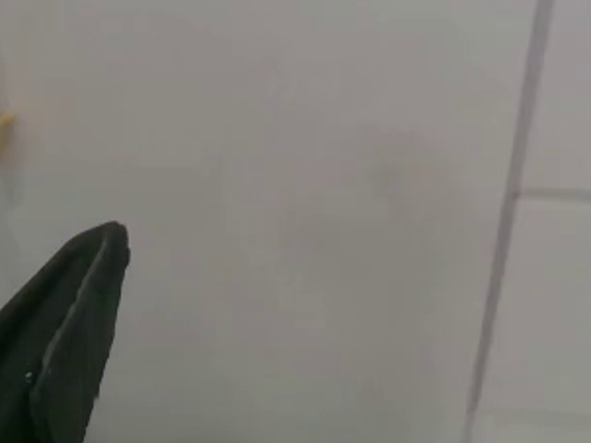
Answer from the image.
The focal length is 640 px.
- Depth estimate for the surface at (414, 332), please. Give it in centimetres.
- 43.9 cm.
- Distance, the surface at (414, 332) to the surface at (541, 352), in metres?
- 0.089 m.
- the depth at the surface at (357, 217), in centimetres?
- 39.5 cm.
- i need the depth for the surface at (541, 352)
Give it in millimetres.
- 429 mm.
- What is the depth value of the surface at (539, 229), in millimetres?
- 378 mm.
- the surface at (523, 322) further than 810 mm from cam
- No.
